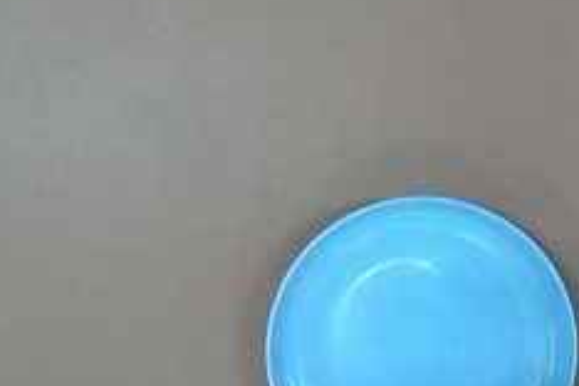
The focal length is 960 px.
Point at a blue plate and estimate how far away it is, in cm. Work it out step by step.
Pixel: (421, 342)
Endpoints: (268, 351), (577, 351)
Apparent span = 577 - 268 = 309 px
Physical span ≈ 19.9 cm
Depth = focal length * physical span / apparent span = 960 * 19.9 / 309 = 61.8 cm
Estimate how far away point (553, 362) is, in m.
0.627
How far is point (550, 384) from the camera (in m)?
0.627
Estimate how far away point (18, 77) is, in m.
0.620
